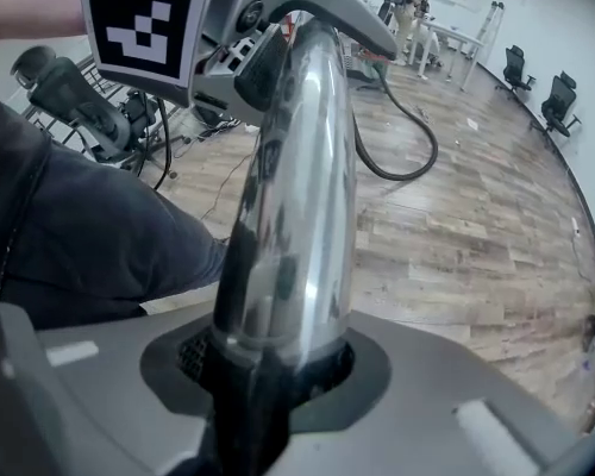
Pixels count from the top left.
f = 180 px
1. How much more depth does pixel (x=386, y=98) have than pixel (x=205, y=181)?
32.5 cm
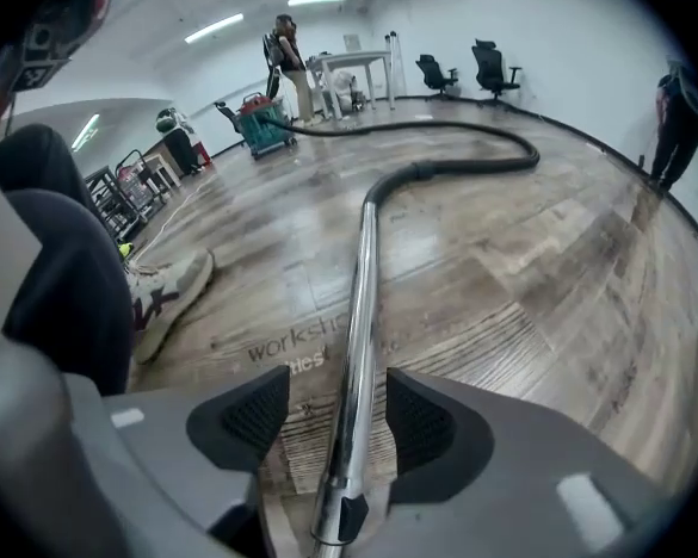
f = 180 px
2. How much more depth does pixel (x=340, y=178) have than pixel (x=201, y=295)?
20.0 cm
